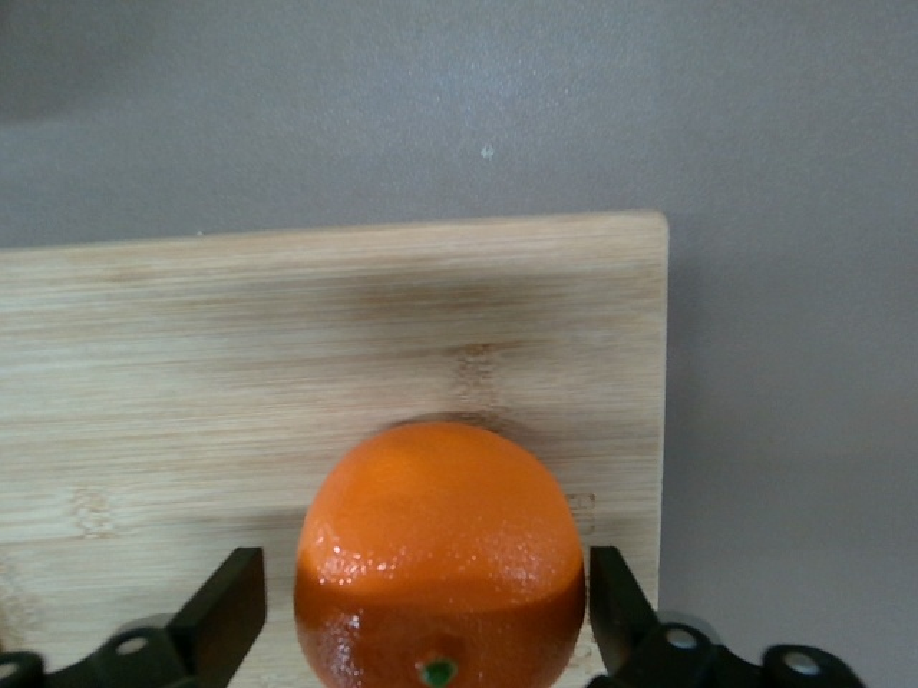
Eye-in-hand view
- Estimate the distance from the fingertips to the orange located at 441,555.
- 4.8 centimetres
